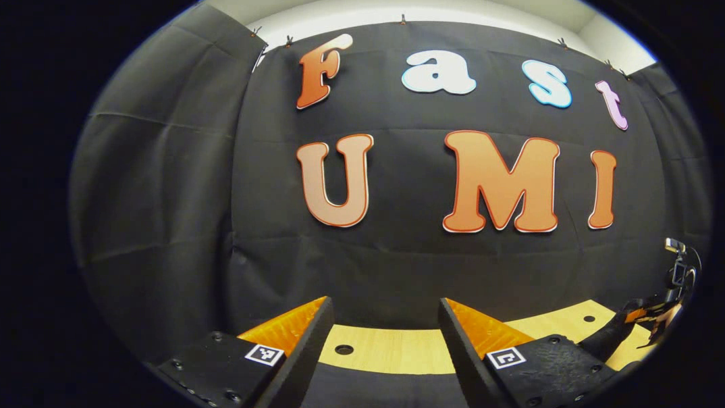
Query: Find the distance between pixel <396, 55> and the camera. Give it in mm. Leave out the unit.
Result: 657
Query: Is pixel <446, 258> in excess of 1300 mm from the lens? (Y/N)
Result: N.
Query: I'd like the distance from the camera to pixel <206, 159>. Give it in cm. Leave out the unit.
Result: 66.9
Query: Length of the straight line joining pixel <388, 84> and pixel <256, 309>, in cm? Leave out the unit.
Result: 111.8
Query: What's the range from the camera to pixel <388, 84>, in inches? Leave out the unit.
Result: 26.1
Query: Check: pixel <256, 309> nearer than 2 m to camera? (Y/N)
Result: Y.
